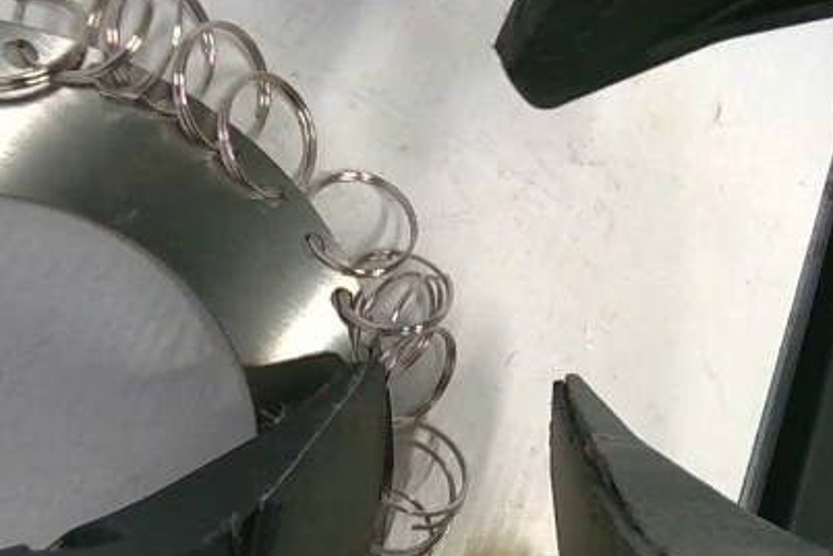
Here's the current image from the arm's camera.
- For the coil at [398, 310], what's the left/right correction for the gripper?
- Left 15 mm.
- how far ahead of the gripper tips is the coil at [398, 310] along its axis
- 23 mm.
